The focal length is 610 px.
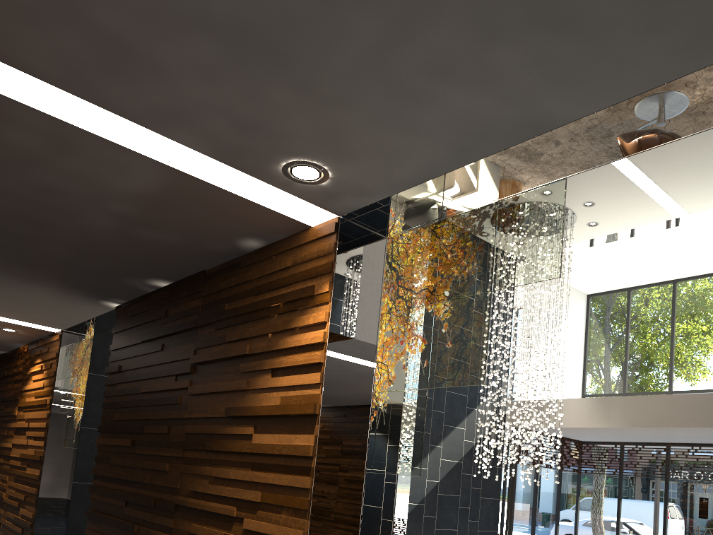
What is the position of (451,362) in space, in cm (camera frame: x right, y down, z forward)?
(59, 58, 377)

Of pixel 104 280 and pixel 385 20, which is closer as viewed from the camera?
pixel 385 20

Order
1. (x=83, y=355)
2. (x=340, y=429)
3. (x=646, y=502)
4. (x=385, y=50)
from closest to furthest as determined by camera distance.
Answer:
(x=385, y=50) < (x=340, y=429) < (x=83, y=355) < (x=646, y=502)

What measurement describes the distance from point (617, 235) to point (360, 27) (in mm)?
9565

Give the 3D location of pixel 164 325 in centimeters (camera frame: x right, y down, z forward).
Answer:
(-131, 39, 417)

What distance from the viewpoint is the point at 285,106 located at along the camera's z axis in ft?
7.16

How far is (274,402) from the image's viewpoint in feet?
9.53

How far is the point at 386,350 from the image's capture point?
425 centimetres

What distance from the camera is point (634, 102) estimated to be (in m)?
1.99

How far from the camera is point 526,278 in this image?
3555mm

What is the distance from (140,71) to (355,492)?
1841 millimetres

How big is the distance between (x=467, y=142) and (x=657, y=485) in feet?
35.7

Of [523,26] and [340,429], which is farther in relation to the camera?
[340,429]

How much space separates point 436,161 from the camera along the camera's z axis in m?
2.41

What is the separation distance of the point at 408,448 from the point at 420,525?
5.71m

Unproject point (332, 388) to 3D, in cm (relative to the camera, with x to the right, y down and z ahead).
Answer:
(-11, 54, 272)

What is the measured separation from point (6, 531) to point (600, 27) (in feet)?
23.1

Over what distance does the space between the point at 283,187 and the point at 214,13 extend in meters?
0.97

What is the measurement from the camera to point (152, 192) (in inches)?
114

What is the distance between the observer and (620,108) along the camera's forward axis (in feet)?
6.63

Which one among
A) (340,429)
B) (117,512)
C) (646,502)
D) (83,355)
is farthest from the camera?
(646,502)

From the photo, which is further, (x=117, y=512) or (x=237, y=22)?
(x=117, y=512)

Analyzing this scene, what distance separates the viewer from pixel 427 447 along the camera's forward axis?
30.2 ft
